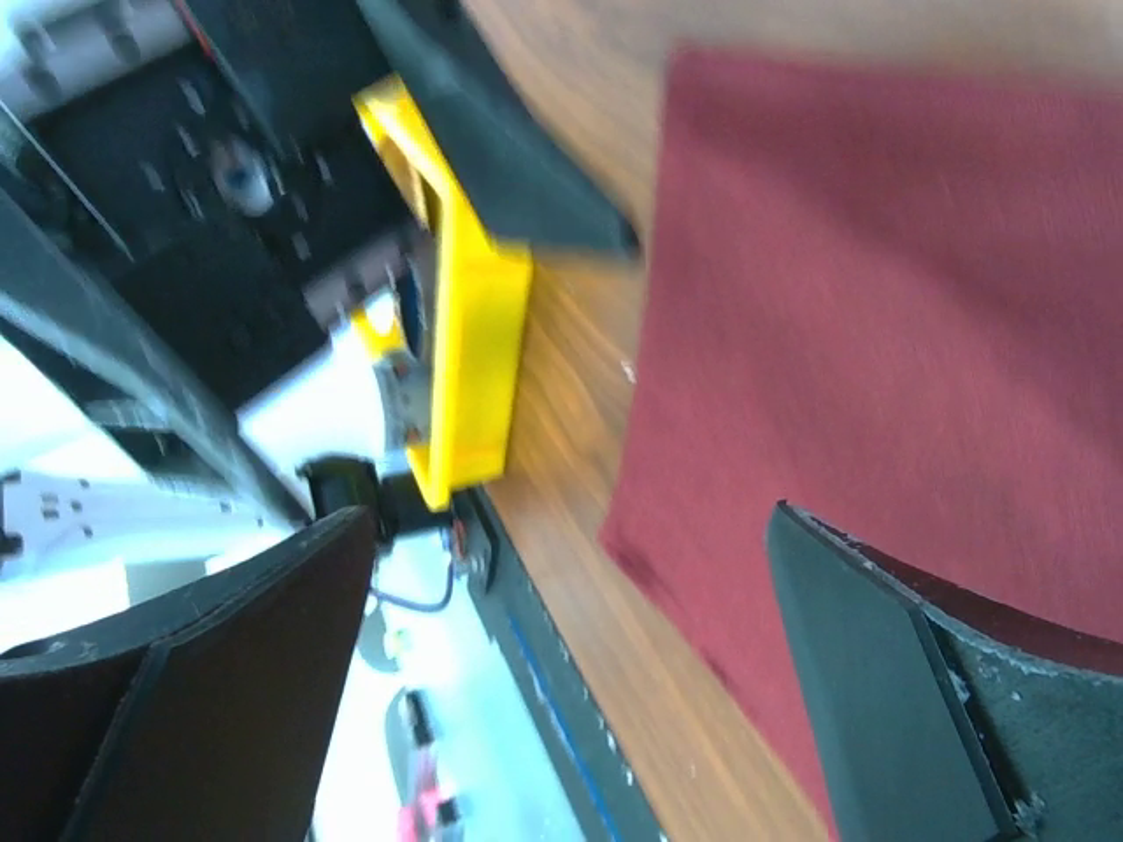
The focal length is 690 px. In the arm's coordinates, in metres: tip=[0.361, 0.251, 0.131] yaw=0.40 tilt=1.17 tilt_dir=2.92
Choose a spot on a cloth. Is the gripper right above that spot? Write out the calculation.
Cloth: at (883, 341)
Going straight down, the gripper lands at: (937, 435)
Error right in the picture ≈ -0.023 m
Error up in the picture ≈ 0.025 m
Picture right, in the arm's axes = (cos(yaw), sin(yaw)) = (cos(0.40), sin(0.40)) = (0.921, 0.389)
Picture up, in the arm's axes = (-sin(yaw), cos(yaw)) = (-0.389, 0.921)
Move = error right × picture right + error up × picture up = -0.023 × (0.921, 0.389) + 0.025 × (-0.389, 0.921) = (-0.031, 0.014) m
Target = tip + move = (0.361, 0.251) + (-0.031, 0.014) = (0.330, 0.265) m
Distance to move = √((-0.031)² + 0.014²) = 0.034 m
Lined up (within 0.02 m)? 0.034 ≥ 0.02, so no
